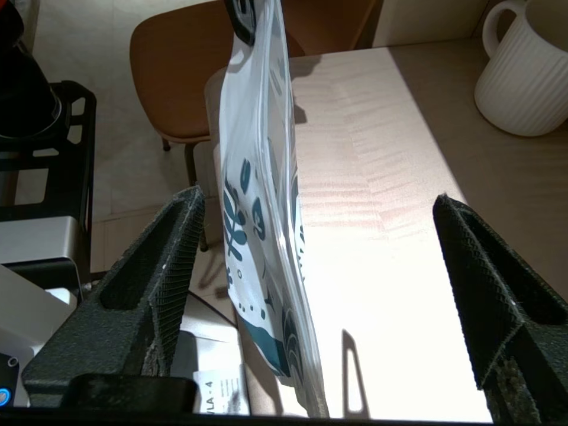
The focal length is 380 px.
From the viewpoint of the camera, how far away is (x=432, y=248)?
0.316 m

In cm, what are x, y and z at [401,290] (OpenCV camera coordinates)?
(9.2, 6.1, 29.7)

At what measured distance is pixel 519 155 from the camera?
0.366m

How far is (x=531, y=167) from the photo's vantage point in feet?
1.180

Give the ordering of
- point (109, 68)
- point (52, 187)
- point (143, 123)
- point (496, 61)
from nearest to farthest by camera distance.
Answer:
1. point (496, 61)
2. point (52, 187)
3. point (143, 123)
4. point (109, 68)

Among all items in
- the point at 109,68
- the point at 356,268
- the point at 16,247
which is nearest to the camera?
the point at 356,268

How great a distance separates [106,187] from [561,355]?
4.626 feet

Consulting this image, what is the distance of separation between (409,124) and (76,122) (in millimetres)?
439

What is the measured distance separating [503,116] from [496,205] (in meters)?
0.095

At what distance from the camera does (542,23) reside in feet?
1.133

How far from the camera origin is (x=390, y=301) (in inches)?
11.51

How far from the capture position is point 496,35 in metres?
0.393

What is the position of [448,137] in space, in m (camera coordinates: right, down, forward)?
(0.163, -0.075, 0.375)

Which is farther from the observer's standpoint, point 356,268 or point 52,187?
point 52,187

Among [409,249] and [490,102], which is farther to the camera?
[490,102]

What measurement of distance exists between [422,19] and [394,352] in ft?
1.162

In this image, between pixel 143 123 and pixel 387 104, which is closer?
pixel 387 104

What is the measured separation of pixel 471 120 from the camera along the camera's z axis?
0.386 m

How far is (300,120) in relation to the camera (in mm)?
382

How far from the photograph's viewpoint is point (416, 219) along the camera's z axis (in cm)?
32.9

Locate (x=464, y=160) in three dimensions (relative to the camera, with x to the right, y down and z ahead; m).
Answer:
(0.173, -0.051, 0.361)

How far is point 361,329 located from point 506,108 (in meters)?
0.255

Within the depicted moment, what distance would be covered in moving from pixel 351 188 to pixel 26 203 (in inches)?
15.07
